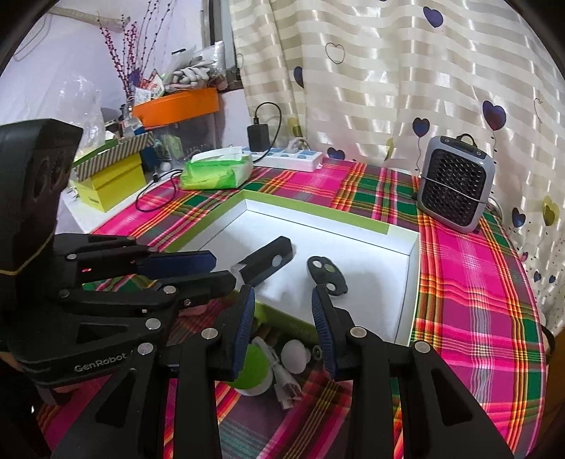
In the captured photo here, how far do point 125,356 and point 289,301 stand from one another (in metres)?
0.15

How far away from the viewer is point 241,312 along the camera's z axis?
0.09 m

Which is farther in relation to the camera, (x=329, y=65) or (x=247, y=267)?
(x=329, y=65)

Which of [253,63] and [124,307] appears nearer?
[124,307]

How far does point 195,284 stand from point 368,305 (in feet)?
0.50

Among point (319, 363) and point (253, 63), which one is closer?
point (319, 363)

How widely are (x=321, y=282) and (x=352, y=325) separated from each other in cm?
10.7

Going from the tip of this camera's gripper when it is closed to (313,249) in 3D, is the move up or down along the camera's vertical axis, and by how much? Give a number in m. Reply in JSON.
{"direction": "up", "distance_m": 0.022}

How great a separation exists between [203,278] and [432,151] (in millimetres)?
333

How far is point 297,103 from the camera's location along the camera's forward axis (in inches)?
18.22

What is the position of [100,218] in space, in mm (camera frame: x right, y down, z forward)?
(-418, -43, 369)

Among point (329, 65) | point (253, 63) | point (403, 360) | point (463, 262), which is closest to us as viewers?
point (403, 360)

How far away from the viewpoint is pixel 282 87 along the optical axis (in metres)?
0.43

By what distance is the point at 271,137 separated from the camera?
21.63 inches

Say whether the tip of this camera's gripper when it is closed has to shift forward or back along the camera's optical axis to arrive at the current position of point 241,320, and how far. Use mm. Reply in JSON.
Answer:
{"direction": "back", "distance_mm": 42}

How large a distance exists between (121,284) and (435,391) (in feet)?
1.01

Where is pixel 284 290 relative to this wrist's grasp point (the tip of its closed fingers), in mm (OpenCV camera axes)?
(2, 16, 78)

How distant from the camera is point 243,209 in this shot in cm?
31.6

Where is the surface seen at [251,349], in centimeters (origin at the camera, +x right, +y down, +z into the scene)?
(-2.0, 7.6, 13.1)

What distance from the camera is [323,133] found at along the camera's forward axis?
0.48m

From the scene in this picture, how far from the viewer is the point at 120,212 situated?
374 millimetres

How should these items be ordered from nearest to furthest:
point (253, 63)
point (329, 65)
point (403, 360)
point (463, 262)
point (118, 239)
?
1. point (403, 360)
2. point (118, 239)
3. point (463, 262)
4. point (329, 65)
5. point (253, 63)

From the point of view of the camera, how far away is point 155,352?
0.202 ft

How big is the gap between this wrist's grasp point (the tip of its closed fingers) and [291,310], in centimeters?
6.7

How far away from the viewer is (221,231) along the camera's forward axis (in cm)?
28.7

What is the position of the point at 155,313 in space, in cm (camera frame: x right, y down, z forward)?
(-6.2, 3.8, 8.9)

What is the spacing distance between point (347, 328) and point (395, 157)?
471 millimetres
